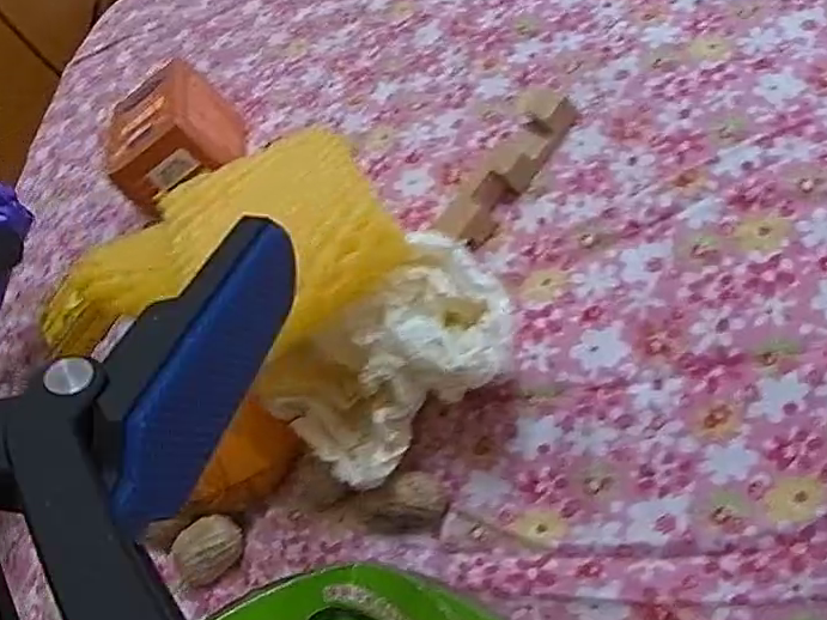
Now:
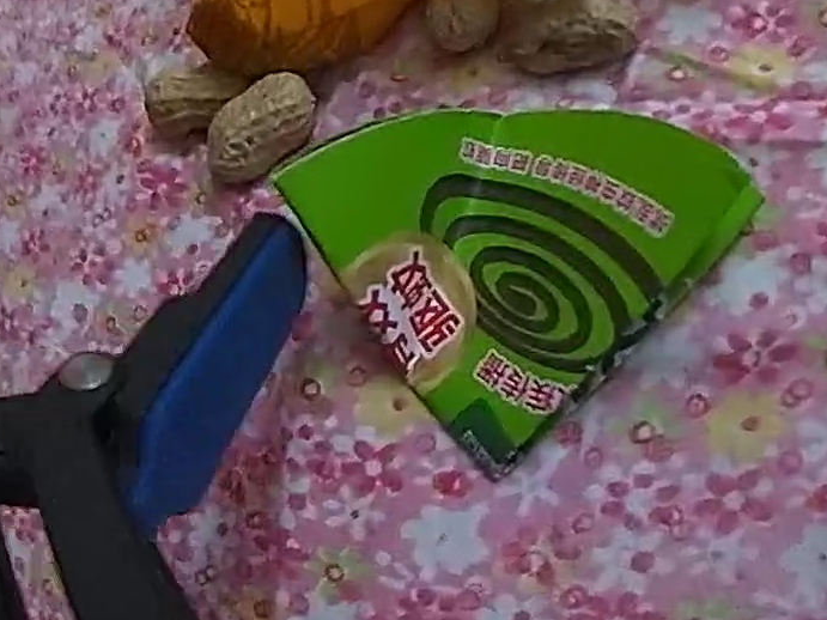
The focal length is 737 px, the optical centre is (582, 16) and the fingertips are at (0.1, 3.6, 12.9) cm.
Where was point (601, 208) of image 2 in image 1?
out of view
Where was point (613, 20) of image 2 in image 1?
[415, 505]
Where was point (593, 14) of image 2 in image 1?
[400, 500]
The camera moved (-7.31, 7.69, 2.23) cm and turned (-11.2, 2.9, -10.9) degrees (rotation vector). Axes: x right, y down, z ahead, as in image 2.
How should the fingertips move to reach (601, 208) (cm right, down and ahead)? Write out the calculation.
In image 1: out of view, so can't triangulate
Depth by eye ≈ 11.7 cm
Right of the camera = (x - centre x) * depth / focal length = (601 - 582) * 11.7 / 737 = 0.3 cm
Down from the camera = (y - centre y) * depth / focal length = (208 - 16) * 11.7 / 737 = 3.0 cm
From the fingertips = (right, down, depth) - fingertips = (0.3, 3.0, 11.7) - (0.1, 3.6, 12.9) = (0.2, -0.6, -1.2) cm
If I closed now, would that point be between the fingertips? yes
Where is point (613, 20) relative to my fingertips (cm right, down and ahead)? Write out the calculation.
In image 1: (415, 505)
Lens distortion: too large to triangulate
Depth by eye ≈ 14.1 cm
Right of the camera = (x - centre x) * depth / focal length = (613 - 582) * 14.1 / 737 = 0.6 cm
Down from the camera = (y - centre y) * depth / focal length = (20 - 16) * 14.1 / 737 = 0.1 cm
From the fingertips = (right, down, depth) - fingertips = (0.6, 0.1, 14.1) - (0.1, 3.6, 12.9) = (0.5, -3.5, 1.2) cm
If I closed now, would that point be between the fingertips? no
